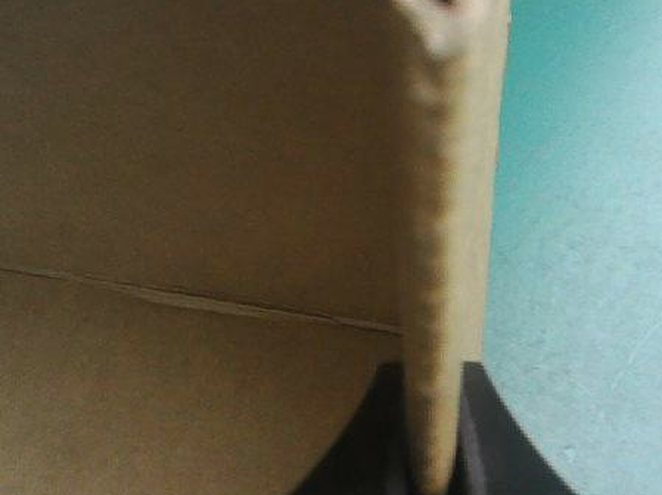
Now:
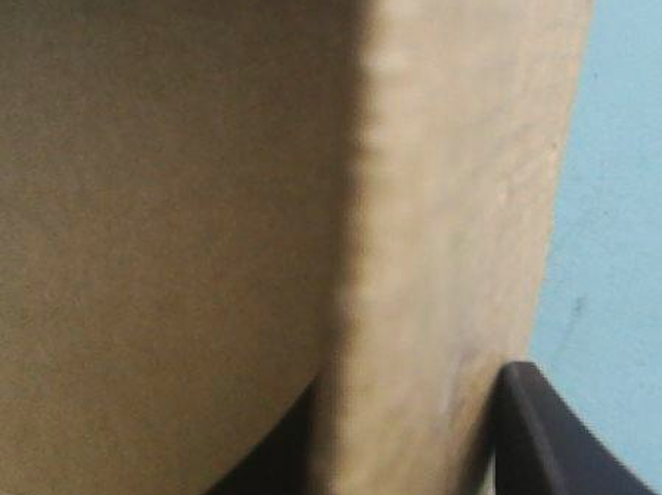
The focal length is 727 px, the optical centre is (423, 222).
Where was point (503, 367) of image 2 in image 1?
on the gripper
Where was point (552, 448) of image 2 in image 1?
on the gripper
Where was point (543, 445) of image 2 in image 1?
on the gripper
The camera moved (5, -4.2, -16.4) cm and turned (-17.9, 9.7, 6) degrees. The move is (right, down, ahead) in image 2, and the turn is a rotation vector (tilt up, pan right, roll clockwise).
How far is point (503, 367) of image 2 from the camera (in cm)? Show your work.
Same point in image 1: it moves with the camera, so can't triangulate
Estimated depth ≈ 11.7 cm
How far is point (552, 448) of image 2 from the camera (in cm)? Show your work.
Same point in image 1: it moves with the camera, so can't triangulate
Estimated depth ≈ 9.0 cm
